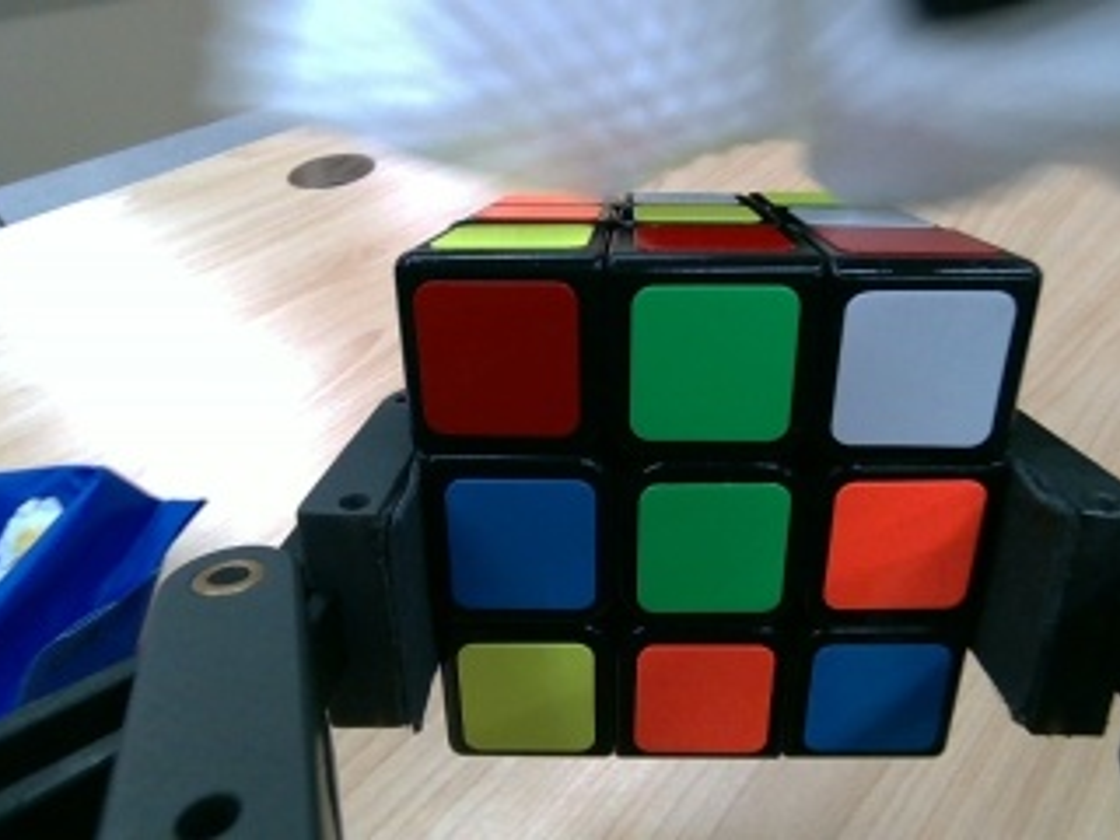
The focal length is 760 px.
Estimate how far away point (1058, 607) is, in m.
0.068
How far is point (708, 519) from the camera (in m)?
0.078
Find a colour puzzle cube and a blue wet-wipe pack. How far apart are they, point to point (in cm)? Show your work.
Colour puzzle cube: at (715, 369), depth ~ 7.3 cm
Blue wet-wipe pack: at (33, 596), depth ~ 15.8 cm
Offset in the image plane ~ 13.8 cm
Depth offset = 15.8 - 7.3 = 8.5 cm
Straight-line distance = sqrt(offset in the image plane**2 + depth offset**2) = sqrt(13.8**2 + 8.5**2) = 16.2 cm
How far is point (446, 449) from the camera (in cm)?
7.7
